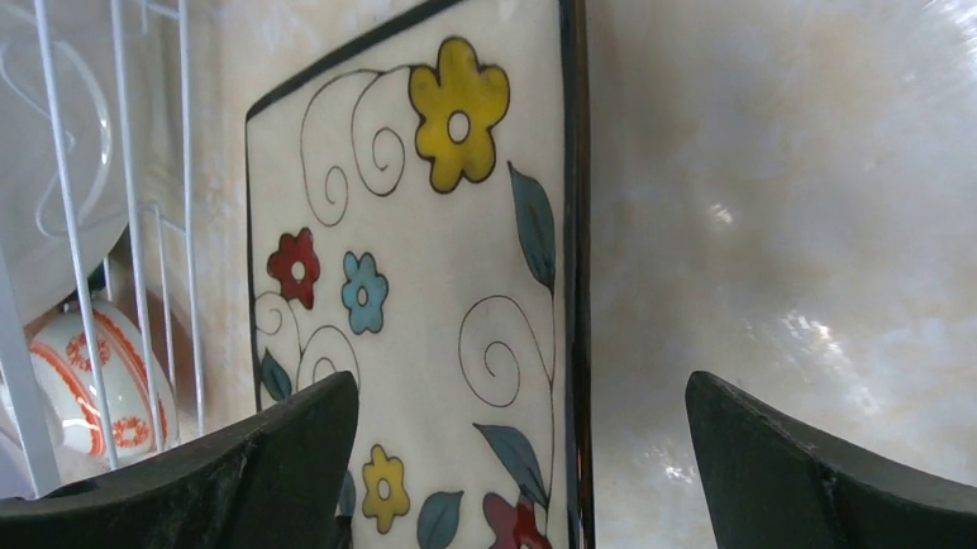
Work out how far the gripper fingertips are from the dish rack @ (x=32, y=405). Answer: 9.7 in from the fingertips.
